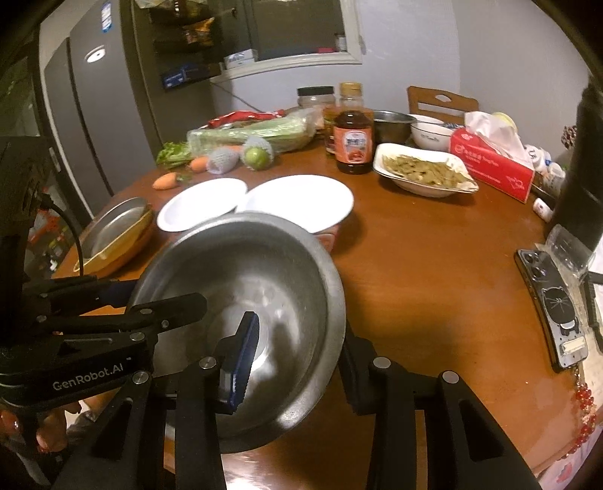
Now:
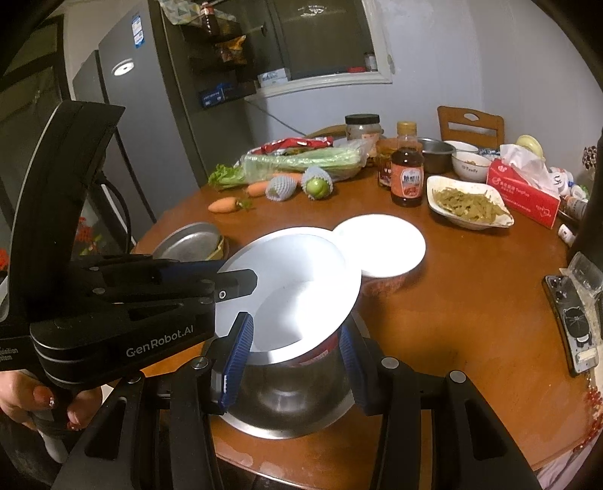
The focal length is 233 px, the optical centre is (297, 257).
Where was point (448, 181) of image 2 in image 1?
[404, 148]
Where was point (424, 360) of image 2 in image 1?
hidden
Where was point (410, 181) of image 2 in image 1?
[354, 145]
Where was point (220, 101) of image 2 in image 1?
[182, 82]
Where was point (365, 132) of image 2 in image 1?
[317, 103]
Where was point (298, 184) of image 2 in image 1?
[239, 155]
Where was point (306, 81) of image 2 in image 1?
[272, 62]
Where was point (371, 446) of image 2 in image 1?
[271, 448]
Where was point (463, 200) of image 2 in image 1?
[417, 166]
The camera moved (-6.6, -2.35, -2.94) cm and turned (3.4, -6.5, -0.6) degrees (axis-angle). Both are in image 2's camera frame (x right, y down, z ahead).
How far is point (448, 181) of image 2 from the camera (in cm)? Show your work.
Same point in image 1: (404, 148)
Lens distortion: too large to triangulate
Depth by eye: about 38.0 cm
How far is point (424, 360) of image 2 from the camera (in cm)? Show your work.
Same point in image 1: hidden, so can't triangulate
Depth by eye: about 18.2 cm
